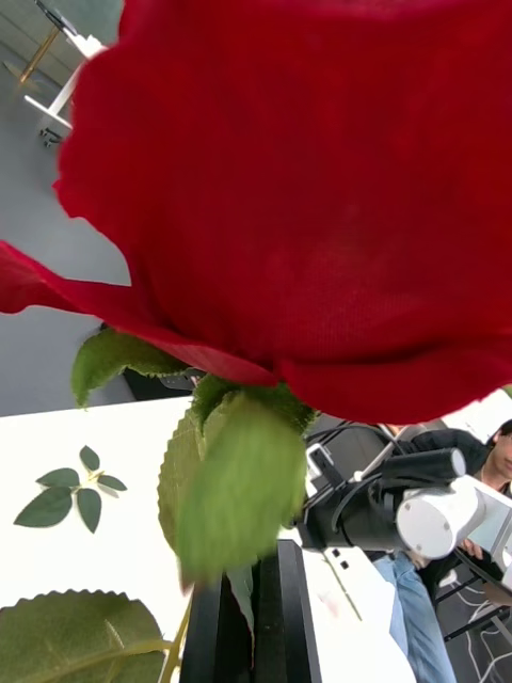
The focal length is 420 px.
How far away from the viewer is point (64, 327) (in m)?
2.135

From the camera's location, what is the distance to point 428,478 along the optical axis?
431mm

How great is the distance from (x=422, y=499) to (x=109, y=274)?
9.319 feet

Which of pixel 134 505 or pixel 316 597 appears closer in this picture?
pixel 134 505

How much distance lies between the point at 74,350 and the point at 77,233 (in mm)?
1325

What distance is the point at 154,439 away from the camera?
74.1 cm

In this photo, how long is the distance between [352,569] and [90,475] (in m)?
0.508

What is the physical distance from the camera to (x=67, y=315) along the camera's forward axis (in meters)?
2.218

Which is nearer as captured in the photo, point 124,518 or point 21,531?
point 21,531

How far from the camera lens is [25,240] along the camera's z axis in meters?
2.422

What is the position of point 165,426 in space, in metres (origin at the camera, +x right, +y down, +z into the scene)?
(-0.166, 0.160, 0.792)

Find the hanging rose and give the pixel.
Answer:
[298, 192]

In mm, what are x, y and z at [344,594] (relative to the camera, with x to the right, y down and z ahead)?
(165, 463, 757)

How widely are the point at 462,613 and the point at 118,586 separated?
3.703 metres

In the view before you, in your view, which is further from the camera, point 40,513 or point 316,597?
point 316,597

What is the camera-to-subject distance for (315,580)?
2.512 ft

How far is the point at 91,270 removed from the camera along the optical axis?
2.780m

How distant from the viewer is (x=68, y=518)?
50.8cm
